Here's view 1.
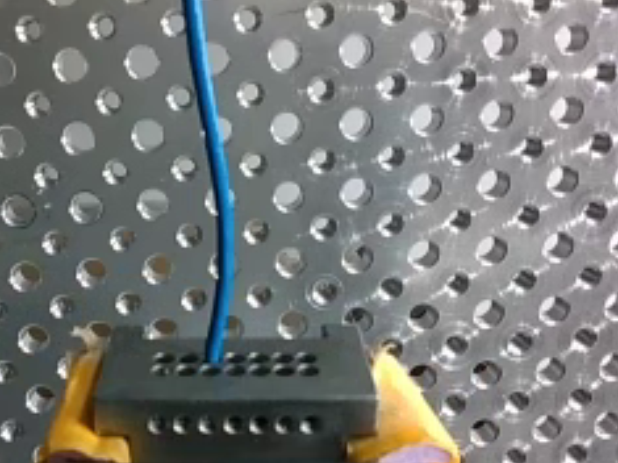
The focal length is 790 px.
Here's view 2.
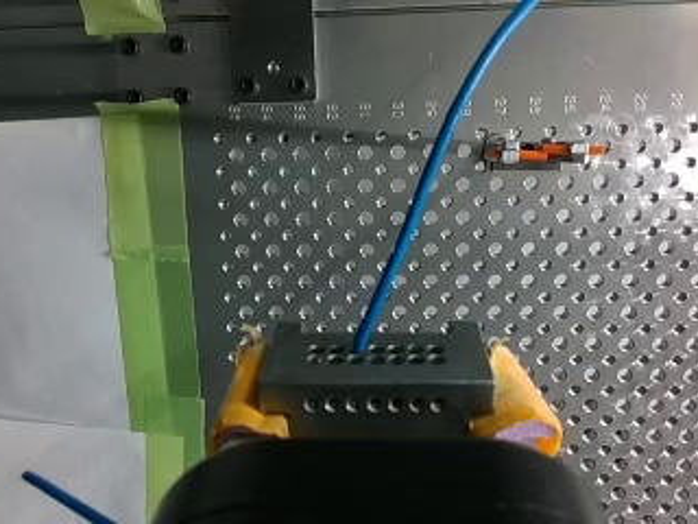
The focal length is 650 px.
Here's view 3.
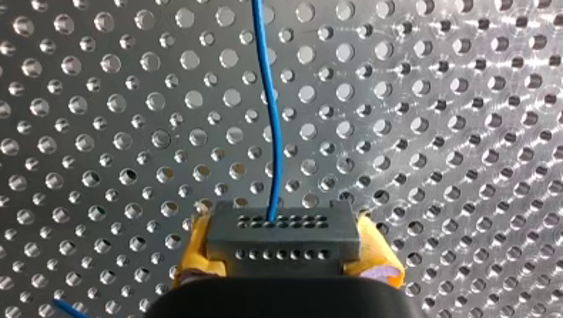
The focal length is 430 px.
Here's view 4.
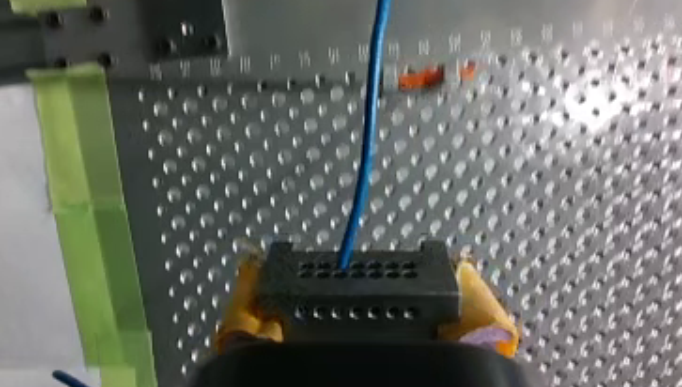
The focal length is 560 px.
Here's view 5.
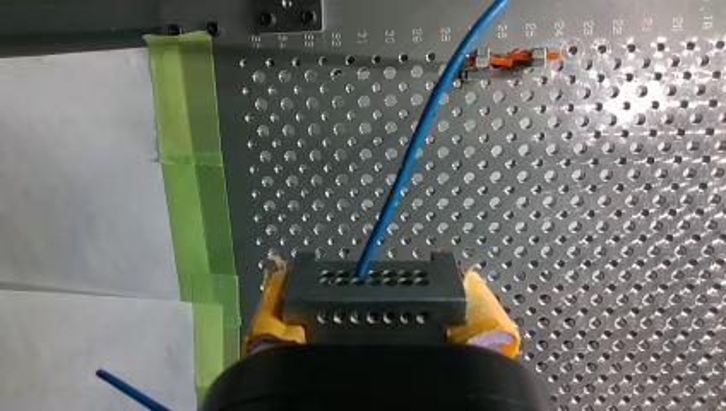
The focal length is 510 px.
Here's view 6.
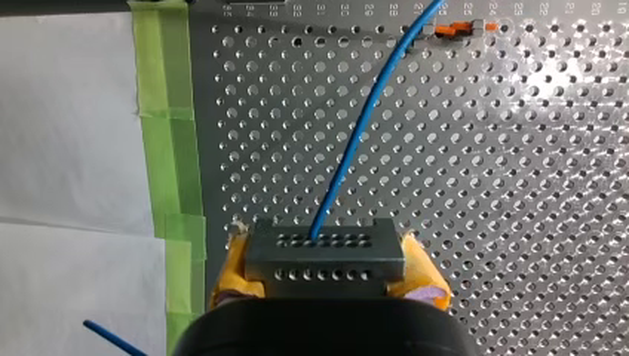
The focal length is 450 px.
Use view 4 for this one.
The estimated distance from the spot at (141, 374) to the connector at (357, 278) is 352mm.
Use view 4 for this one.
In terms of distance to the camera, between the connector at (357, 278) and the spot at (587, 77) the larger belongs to the spot at (587, 77).
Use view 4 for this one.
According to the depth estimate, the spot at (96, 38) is 381mm from the camera.
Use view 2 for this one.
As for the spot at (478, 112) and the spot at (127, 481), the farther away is the spot at (127, 481).
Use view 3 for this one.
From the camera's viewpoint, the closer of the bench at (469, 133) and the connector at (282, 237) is the connector.
